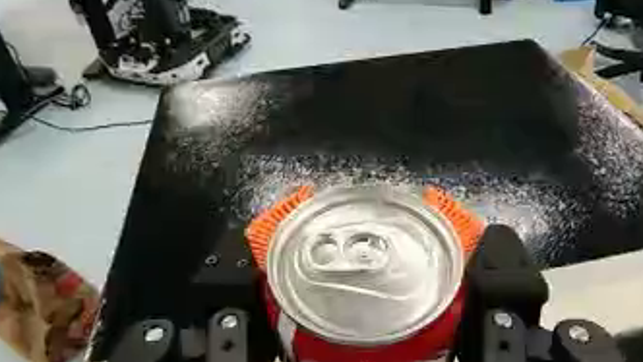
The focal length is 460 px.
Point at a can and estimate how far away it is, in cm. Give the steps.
Location: (365, 262)
Edges: (279, 333), (450, 352)
Apparent size = √((450 - 279)² + (352 - 333)²) = 172 px
Actual size ≈ 4.6 cm
Depth = focal length · actual size / apparent size = 460 · 4.6 / 172 = 12.3 cm
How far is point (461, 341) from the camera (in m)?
0.13
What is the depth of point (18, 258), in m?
0.95
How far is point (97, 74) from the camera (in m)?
2.21
